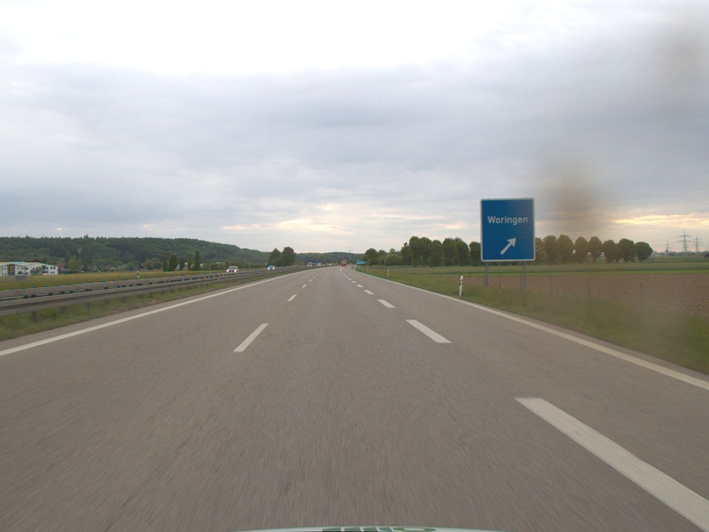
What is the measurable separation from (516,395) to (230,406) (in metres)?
3.41

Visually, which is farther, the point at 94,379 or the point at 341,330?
the point at 341,330

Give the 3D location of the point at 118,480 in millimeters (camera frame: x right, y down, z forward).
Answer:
(-1681, 1454, 5064)

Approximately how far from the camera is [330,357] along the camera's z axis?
12015 mm

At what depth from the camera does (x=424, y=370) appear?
1053 centimetres

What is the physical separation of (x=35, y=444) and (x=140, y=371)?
4248mm

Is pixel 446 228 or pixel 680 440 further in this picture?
pixel 446 228

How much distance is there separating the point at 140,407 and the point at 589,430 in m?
4.60

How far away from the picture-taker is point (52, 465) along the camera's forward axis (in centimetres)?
544

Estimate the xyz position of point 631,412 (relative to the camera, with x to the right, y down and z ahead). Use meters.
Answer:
(2.94, 1.48, 7.65)

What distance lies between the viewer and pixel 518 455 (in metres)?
5.87

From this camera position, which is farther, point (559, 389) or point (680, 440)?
point (559, 389)

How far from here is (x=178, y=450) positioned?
596cm

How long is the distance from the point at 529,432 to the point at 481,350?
647 cm

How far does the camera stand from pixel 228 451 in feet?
19.4

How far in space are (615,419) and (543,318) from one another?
14197 millimetres

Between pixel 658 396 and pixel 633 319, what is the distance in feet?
25.2

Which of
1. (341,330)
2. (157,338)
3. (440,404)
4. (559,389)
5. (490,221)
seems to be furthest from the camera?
(490,221)

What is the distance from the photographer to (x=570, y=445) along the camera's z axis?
6.19 meters

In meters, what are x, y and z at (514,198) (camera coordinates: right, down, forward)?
(8.32, -3.33, 37.28)

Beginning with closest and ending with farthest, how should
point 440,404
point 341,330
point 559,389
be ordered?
1. point 440,404
2. point 559,389
3. point 341,330

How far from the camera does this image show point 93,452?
584cm

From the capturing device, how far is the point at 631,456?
5.85 meters
